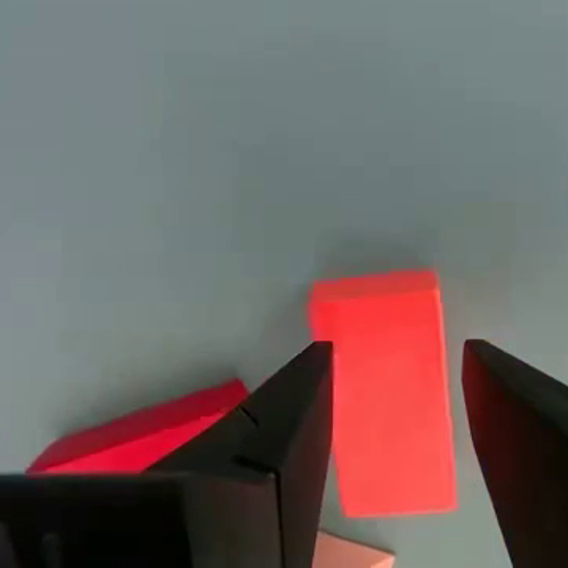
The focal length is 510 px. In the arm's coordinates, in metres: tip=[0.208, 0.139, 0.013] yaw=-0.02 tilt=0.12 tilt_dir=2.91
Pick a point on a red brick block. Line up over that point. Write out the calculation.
Red brick block: at (381, 388)
Where the gripper would land: (410, 347)
Error right in the image ≈ -0.007 m
Error up in the image ≈ -0.011 m
Image right, in the arm's axes = (cos(yaw), sin(yaw)) = (cos(-0.02), sin(-0.02)) = (1.000, -0.020)
Image up, in the arm's axes = (-sin(yaw), cos(yaw)) = (0.020, 1.000)
Move = error right * image right + error up * image up = -0.007 * (1.000, -0.020) + (-0.011) * (0.020, 1.000) = (-0.007, -0.011) m
New position = tip + move = (0.208, 0.139) + (-0.007, -0.011) = (0.201, 0.128) m
Distance to move = sqrt((-0.007)^2 + (-0.011)^2) = 0.013 m
Lined up before the move (within 0.02 m)? 0.013 < 0.02, so yes
